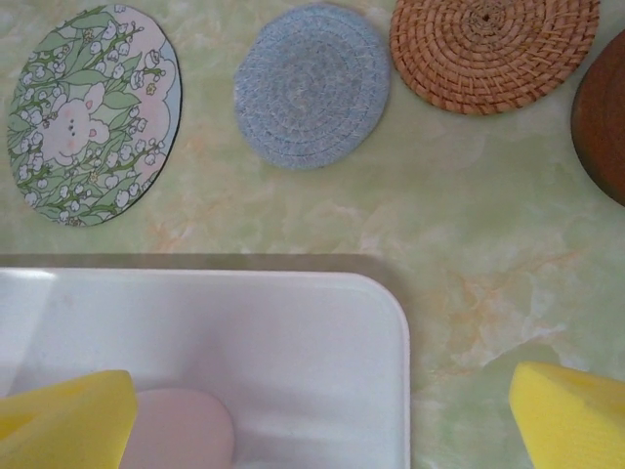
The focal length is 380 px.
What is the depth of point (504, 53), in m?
0.207
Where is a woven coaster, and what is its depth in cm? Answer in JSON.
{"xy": [493, 49], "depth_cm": 20.9}
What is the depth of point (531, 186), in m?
0.202
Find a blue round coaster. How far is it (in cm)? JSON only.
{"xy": [311, 86], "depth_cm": 24.0}
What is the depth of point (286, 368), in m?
0.230
